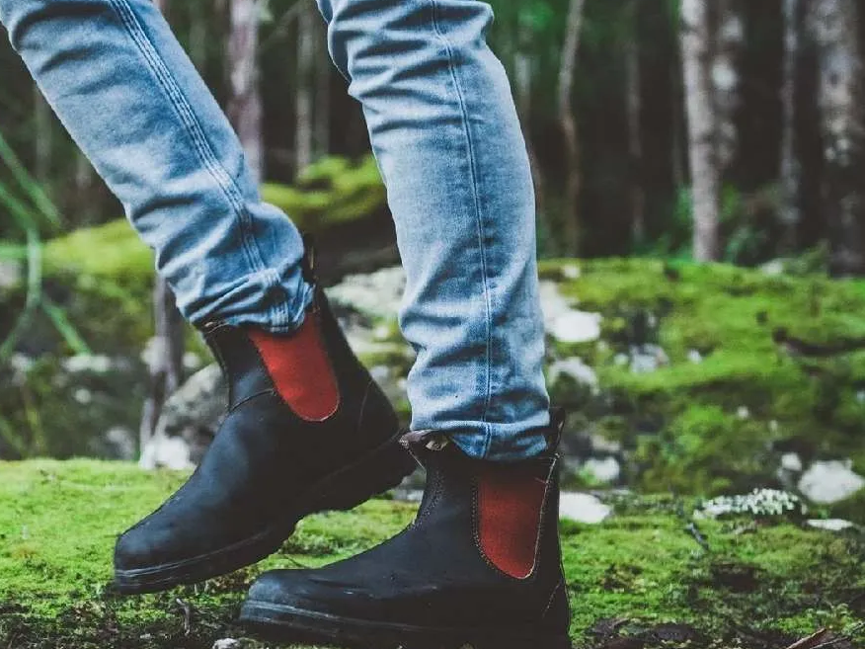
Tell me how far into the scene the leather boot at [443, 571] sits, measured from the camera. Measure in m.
1.52

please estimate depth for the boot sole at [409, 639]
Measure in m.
1.51

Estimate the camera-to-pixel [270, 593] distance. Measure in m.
1.49

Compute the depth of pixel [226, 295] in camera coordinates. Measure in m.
1.65

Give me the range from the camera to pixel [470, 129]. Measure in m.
1.52

